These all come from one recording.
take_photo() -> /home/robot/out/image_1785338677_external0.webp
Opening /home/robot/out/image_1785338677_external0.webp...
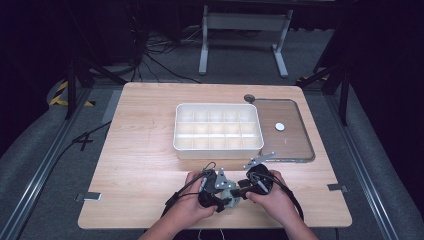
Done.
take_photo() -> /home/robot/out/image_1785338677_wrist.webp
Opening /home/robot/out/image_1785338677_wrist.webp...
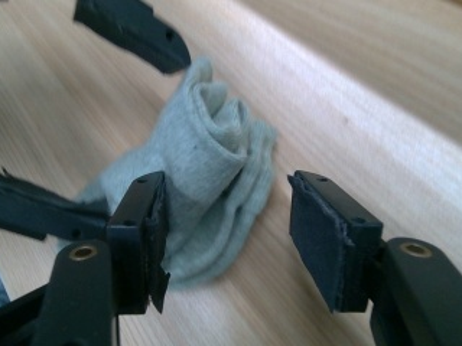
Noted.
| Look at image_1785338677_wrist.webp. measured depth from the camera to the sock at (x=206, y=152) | 8.1 cm |
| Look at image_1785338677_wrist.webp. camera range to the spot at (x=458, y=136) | 11.3 cm |
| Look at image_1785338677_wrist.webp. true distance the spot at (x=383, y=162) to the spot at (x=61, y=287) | 10.7 cm |
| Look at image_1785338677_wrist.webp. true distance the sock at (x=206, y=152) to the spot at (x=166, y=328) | 7.6 cm |
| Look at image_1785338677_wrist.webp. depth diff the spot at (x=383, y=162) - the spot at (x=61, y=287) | 6.5 cm |
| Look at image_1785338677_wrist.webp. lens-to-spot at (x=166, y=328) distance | 11.7 cm |
